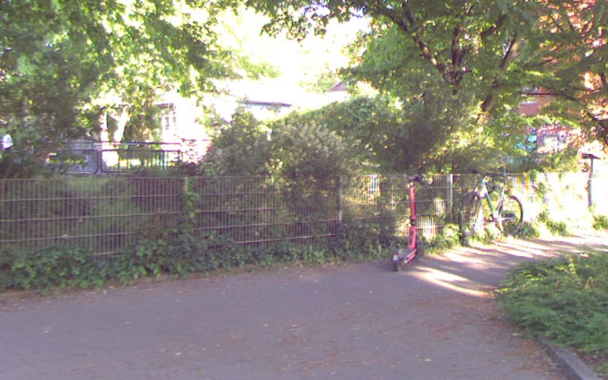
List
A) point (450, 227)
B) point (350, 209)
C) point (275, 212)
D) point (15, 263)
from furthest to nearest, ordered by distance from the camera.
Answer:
1. point (450, 227)
2. point (350, 209)
3. point (275, 212)
4. point (15, 263)

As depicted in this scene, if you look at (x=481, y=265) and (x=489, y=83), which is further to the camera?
(x=489, y=83)

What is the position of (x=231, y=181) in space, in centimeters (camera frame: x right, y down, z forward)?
(-100, -12, 989)

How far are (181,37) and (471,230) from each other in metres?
6.89

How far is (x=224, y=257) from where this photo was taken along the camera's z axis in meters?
8.90

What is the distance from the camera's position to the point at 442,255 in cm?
1056

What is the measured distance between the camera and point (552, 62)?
16.5 meters

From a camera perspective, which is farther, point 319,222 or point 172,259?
point 319,222

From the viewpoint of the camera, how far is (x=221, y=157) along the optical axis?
9304 mm

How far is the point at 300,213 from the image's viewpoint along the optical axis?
31.8ft

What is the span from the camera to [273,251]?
30.7 ft

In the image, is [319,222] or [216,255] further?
[319,222]

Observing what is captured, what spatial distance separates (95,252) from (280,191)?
8.36 feet

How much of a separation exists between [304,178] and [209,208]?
1.35 meters

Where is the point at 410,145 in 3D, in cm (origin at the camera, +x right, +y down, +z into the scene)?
(206, -83, 1374)

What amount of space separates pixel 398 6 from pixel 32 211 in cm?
995

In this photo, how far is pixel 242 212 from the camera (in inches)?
371

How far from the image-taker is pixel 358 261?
980 centimetres

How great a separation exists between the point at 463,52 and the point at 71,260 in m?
10.9

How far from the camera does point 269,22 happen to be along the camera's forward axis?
18226mm

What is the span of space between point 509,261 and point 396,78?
219 inches

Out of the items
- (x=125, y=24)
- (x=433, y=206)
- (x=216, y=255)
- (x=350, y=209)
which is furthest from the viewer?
(x=125, y=24)

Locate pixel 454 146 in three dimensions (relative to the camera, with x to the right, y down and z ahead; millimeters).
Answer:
(2879, -812, 13649)
